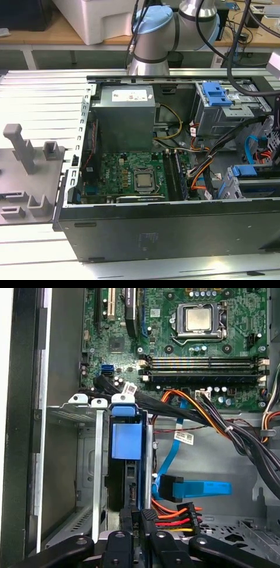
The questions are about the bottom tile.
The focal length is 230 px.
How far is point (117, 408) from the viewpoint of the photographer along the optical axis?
0.551 ft

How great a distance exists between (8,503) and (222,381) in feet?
0.879

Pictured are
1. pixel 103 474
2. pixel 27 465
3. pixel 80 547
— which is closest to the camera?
pixel 80 547

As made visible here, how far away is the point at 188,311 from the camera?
0.315m

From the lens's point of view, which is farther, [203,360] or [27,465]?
[203,360]

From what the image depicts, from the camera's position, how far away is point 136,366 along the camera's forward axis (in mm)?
316

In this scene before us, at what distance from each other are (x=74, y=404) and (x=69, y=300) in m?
0.155

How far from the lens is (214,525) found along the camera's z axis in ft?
1.004

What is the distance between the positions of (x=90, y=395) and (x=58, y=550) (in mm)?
205

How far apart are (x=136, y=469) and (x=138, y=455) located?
12 mm

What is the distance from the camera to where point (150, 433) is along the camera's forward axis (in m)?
0.182

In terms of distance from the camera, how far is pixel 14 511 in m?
0.153

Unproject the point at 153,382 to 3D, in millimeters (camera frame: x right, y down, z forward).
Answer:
(18, -61, 310)

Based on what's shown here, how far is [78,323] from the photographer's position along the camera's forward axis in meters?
0.306

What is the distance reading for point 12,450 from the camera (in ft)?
0.510

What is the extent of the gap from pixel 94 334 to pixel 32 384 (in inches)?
7.51

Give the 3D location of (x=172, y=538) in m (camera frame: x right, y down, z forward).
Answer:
(0.015, 0.051, 0.107)

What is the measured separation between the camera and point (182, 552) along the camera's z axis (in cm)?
8.9

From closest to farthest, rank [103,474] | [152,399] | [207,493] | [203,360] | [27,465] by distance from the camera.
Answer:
[27,465] < [103,474] < [207,493] < [152,399] < [203,360]

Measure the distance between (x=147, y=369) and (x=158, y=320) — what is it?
73mm

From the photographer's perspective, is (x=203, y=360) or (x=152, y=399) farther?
(x=203, y=360)

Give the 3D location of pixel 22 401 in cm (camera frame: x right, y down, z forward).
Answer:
(-8.4, -1.9, 15.8)
